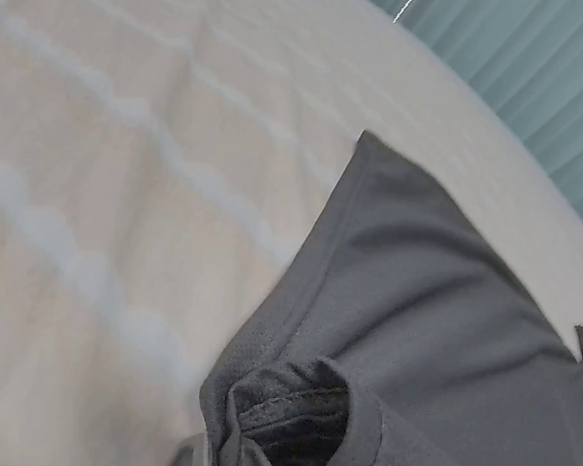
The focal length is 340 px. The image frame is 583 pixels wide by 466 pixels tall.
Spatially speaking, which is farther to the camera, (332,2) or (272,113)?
(332,2)

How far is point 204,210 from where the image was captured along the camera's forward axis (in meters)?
0.147

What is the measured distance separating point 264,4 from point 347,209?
34.5cm

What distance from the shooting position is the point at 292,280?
147 millimetres

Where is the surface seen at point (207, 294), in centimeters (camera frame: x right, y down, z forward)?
(-3.2, 2.4, 12.4)

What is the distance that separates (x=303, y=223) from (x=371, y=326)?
0.062 m

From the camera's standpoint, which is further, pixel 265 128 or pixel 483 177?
pixel 483 177

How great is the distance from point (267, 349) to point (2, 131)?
5.64 inches

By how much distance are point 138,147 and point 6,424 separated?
12.5 centimetres

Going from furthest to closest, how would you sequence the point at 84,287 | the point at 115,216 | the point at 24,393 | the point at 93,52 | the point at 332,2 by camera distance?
the point at 332,2, the point at 93,52, the point at 115,216, the point at 84,287, the point at 24,393

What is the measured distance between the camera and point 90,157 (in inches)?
4.98

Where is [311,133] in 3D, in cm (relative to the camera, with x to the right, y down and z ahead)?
(1.5, -6.9, 23.7)

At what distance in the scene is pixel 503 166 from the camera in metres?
0.587

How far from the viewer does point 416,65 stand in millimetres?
649

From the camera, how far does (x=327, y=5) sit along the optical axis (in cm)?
58.4

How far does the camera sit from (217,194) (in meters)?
0.157

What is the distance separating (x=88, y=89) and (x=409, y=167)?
0.226 metres

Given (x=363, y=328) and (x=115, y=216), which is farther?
(x=363, y=328)

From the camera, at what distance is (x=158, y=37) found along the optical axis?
0.208 m

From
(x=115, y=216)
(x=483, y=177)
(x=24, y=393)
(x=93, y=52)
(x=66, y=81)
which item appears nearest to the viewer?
(x=24, y=393)

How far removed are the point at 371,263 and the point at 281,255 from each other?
0.170 ft

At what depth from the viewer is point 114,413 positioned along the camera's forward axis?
82 mm

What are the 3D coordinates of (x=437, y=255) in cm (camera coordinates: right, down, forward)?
(9.6, 1.4, 21.9)
